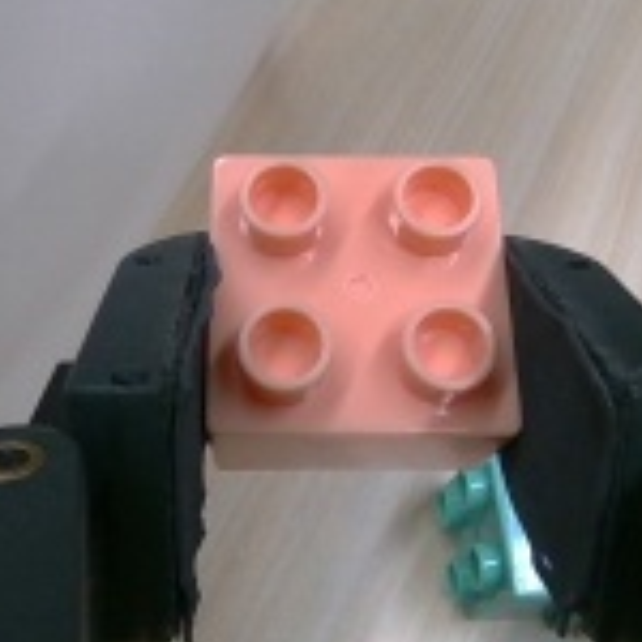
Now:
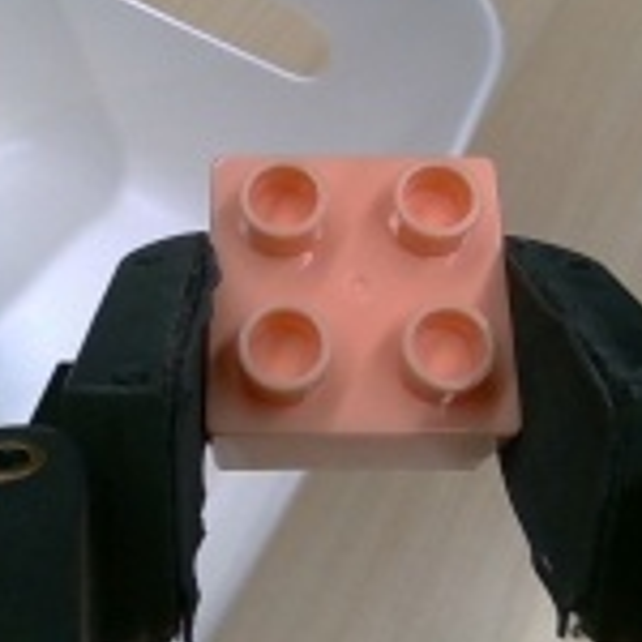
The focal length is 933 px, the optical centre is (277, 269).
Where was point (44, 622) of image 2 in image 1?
on the gripper
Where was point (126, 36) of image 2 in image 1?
out of view
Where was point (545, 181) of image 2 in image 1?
out of view
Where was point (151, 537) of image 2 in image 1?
on the gripper
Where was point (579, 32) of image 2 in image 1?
out of view
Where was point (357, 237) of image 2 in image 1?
moved
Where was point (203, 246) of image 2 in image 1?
on the gripper
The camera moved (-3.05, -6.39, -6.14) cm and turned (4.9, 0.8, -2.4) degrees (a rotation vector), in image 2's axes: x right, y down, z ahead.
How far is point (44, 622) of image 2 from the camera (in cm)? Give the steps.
Match in image 1: it moves with the camera, so can't triangulate
Depth ≈ 4.8 cm
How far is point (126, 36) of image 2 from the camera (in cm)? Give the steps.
Match in image 1: out of view, so can't triangulate
Depth ≈ 30.6 cm
